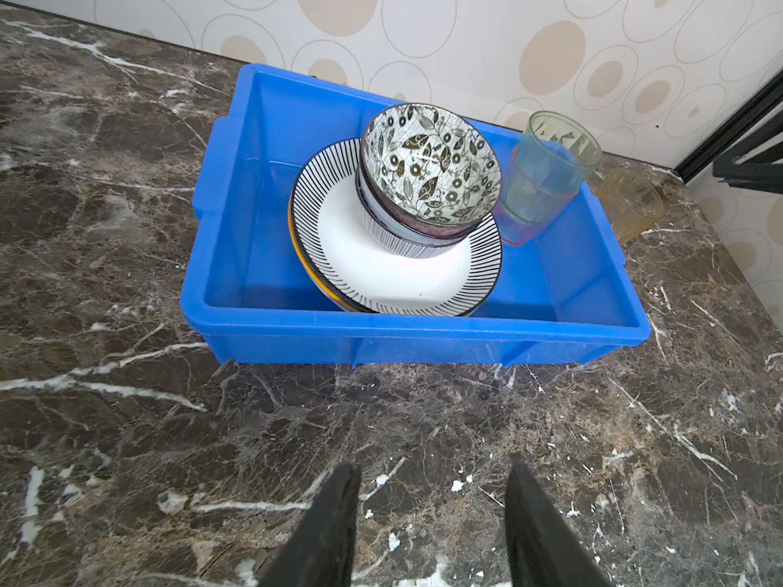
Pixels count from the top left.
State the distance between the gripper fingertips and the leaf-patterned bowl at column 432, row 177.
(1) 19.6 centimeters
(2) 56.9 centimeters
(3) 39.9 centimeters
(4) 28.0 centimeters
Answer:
4
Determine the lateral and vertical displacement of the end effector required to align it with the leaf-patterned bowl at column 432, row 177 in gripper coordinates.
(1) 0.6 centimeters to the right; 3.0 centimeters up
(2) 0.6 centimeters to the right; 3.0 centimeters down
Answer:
1
